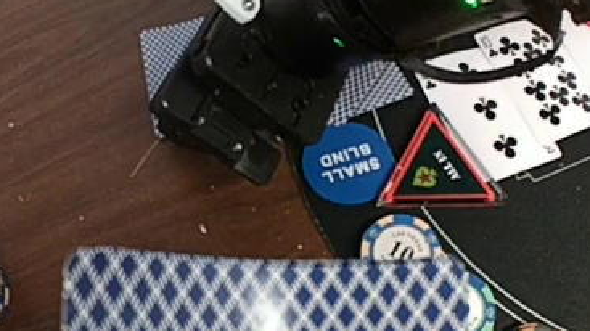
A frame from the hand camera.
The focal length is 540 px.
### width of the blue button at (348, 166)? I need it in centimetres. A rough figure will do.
5

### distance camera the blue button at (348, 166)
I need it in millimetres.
288

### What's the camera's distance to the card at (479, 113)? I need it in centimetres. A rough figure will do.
30

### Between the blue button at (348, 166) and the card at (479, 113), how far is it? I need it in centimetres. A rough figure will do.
9

